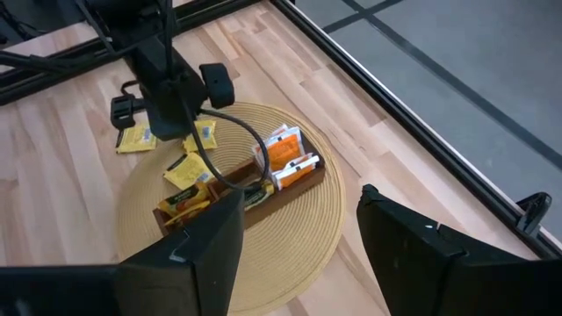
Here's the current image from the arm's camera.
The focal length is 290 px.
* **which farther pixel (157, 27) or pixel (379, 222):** pixel (157, 27)
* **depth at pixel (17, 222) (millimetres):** 454
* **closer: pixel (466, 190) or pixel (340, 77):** pixel (466, 190)
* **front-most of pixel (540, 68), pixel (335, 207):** pixel (335, 207)
